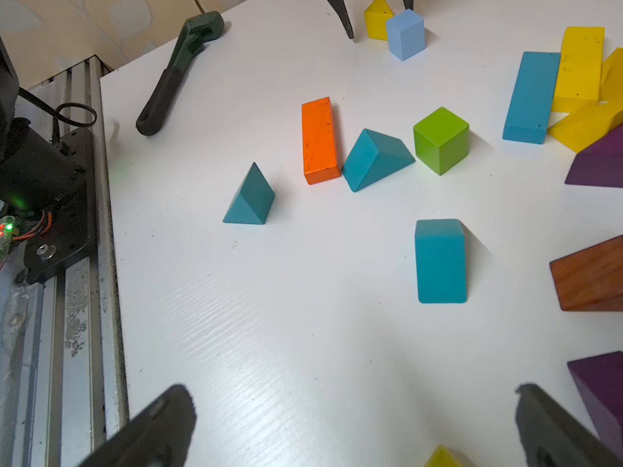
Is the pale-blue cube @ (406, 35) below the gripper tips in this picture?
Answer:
No.
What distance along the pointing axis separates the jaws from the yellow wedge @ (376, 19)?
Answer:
Close to 35.5 cm.
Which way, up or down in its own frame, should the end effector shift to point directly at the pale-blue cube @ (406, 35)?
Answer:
You'd move up.
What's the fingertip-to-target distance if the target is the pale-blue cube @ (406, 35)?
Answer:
33.4 cm from the fingertips.
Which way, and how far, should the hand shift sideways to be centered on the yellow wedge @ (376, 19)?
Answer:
2.7 cm right, approximately.
